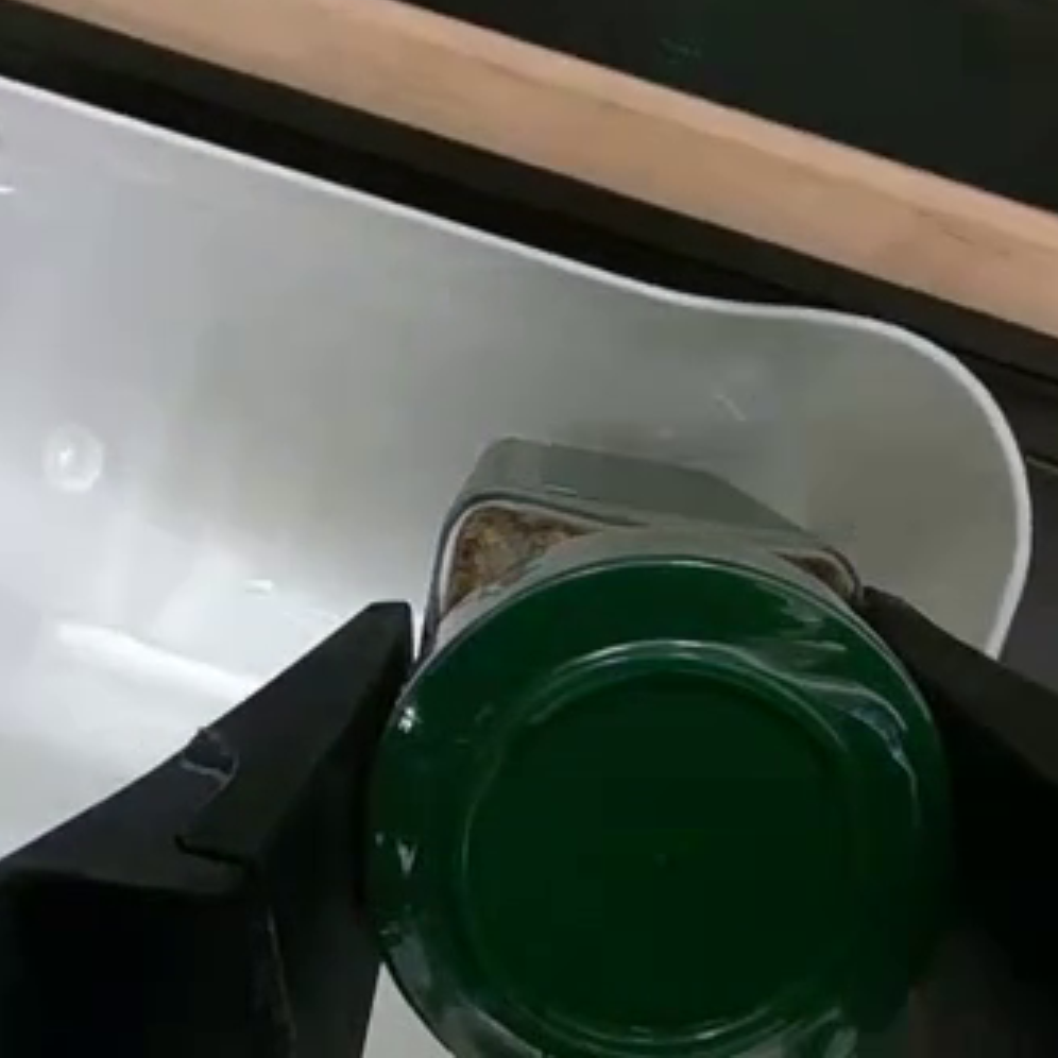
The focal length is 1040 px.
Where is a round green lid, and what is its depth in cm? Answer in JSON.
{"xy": [661, 801], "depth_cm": 7.6}
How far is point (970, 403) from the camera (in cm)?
11.1
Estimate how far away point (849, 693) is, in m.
0.076
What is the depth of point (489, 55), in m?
0.185
